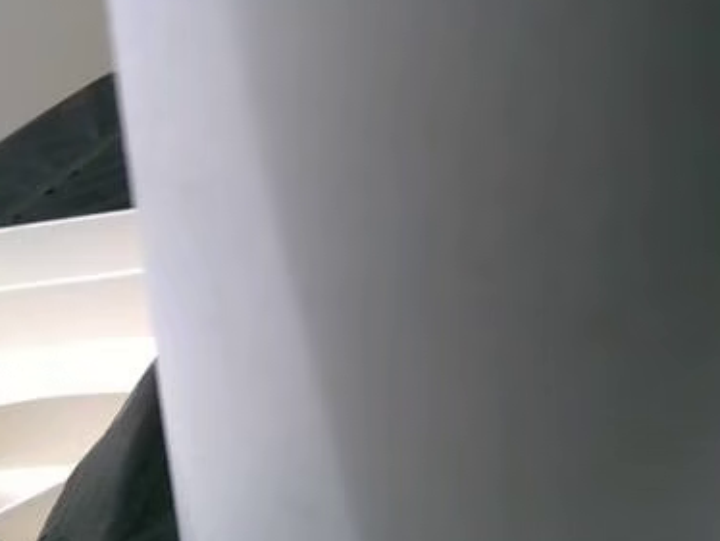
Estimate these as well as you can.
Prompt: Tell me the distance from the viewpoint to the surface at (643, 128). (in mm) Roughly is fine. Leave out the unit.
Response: 46

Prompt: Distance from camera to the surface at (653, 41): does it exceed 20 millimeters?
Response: Yes

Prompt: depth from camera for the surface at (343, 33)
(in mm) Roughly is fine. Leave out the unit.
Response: 46

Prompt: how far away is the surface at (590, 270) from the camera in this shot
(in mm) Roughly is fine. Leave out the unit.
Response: 49

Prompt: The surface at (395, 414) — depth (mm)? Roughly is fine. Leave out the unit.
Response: 55

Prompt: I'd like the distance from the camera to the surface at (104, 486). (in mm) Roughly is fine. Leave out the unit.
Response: 67

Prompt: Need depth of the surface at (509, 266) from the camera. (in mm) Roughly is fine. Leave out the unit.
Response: 49

